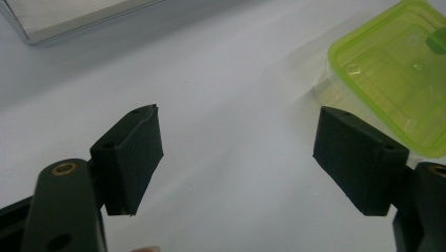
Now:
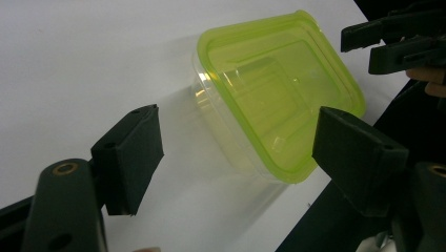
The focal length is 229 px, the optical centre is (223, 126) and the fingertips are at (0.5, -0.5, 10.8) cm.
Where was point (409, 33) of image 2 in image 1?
out of view
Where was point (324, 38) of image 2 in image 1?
[438, 14]
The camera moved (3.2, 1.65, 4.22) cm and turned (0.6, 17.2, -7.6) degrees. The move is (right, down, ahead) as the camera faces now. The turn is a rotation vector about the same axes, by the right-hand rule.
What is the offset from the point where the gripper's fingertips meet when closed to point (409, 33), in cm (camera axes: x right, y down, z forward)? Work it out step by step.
Same point in image 1: out of view, so can't triangulate
Depth ≈ 22.6 cm
Right of the camera ≈ 18.6 cm
Down from the camera ≈ -9.3 cm
Offset = (right, down, depth) - fingertips = (18.6, -9.3, 22.6) - (0.5, -0.5, 10.8) = (18.1, -8.8, 11.8) cm
Between the fingers? no
